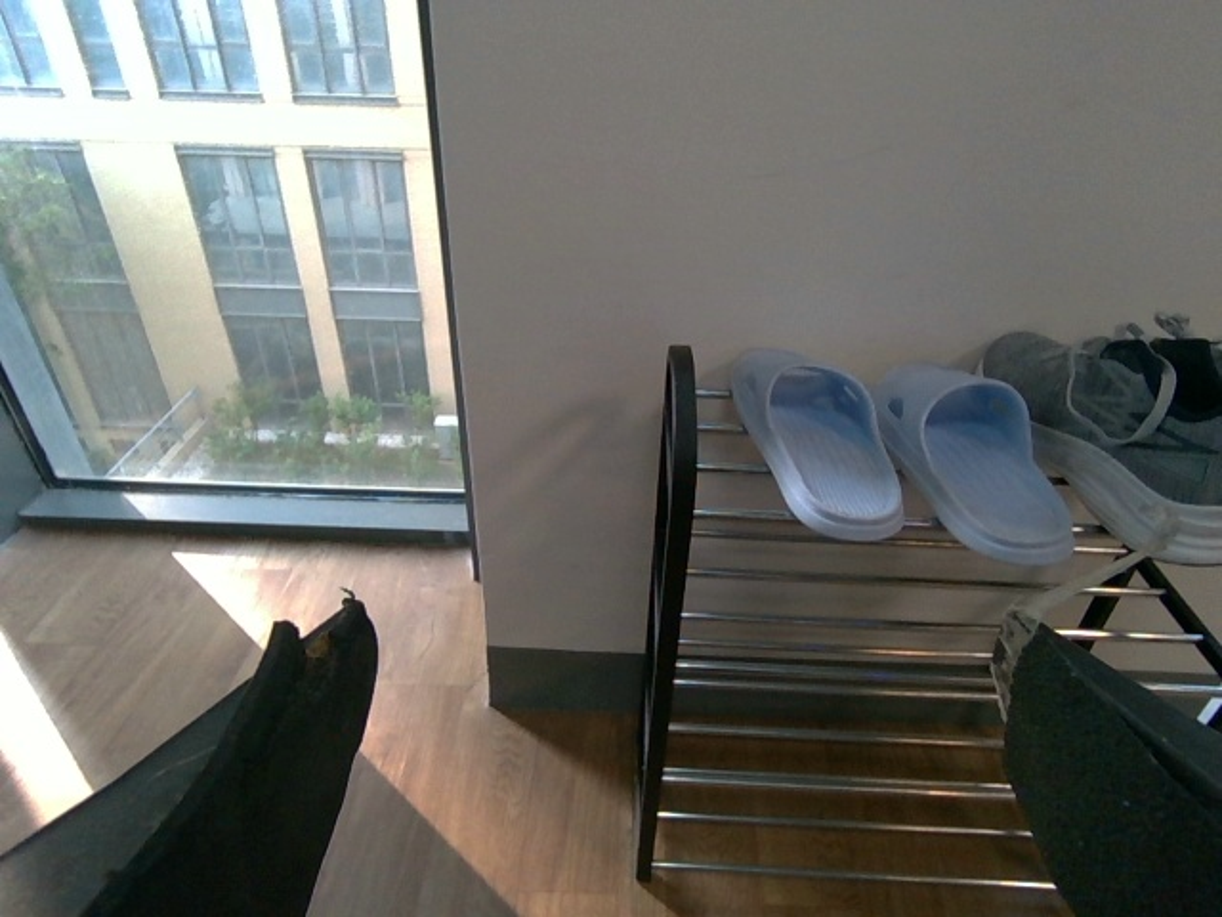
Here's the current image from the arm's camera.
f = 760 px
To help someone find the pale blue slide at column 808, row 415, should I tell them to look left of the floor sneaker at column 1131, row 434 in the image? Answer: Yes
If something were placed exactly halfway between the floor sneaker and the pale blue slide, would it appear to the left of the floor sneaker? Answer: Yes
